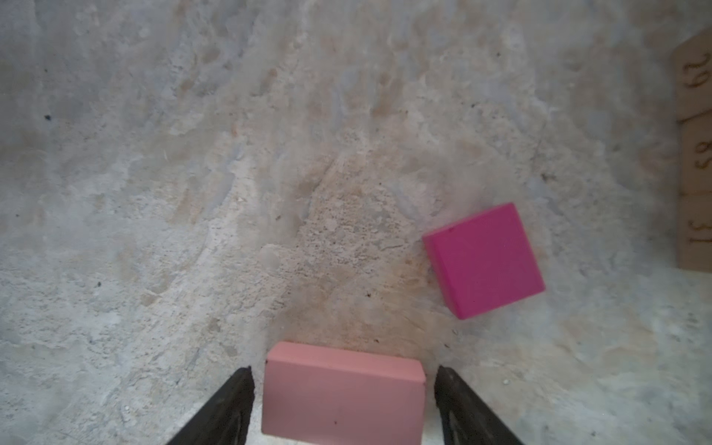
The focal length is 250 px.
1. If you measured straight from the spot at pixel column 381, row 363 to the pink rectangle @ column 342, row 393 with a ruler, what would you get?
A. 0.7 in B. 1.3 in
A. 0.7 in
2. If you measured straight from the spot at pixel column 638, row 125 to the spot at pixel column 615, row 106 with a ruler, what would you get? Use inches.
0.4 in
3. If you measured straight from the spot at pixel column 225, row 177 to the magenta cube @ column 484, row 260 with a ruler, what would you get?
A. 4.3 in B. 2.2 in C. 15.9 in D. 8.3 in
A. 4.3 in
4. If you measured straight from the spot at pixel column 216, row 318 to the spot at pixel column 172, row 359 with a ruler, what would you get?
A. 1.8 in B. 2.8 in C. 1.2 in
C. 1.2 in
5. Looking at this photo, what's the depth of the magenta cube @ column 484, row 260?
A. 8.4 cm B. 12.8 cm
A. 8.4 cm
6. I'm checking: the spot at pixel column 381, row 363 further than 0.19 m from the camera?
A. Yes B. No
B. No
